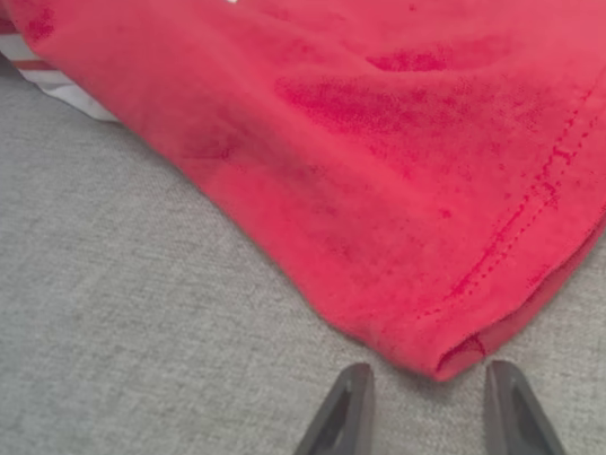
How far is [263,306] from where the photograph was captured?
0.13 m

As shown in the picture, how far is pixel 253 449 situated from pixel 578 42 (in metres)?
0.13

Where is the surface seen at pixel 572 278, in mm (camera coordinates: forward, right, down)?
(115, 59, 10)

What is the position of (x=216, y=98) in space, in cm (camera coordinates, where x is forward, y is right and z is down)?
(15.7, -2.1, -3.2)

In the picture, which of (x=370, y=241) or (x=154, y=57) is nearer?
(x=370, y=241)

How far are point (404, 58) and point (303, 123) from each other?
3.5cm

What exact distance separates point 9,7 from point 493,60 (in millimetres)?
149

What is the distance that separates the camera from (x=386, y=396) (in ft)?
0.33

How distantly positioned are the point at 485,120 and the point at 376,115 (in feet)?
0.09

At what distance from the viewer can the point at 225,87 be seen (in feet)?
0.51

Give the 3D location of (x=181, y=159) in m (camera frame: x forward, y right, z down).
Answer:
(0.167, -0.032, -0.017)

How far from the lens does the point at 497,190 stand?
122 millimetres

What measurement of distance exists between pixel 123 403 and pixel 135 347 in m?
0.01

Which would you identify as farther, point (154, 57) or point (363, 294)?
point (154, 57)

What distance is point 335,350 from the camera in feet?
0.37

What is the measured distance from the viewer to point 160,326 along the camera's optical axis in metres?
0.13

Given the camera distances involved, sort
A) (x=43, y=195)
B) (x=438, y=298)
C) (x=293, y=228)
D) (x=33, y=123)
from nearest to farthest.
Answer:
(x=438, y=298) → (x=293, y=228) → (x=43, y=195) → (x=33, y=123)

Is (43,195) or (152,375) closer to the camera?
(152,375)

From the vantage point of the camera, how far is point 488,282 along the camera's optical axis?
10.6 cm

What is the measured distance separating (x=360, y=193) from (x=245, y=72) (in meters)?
0.05

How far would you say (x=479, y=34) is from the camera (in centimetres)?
15.4

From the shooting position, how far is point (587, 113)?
0.411 ft

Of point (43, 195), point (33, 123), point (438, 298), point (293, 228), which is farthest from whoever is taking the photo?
point (33, 123)
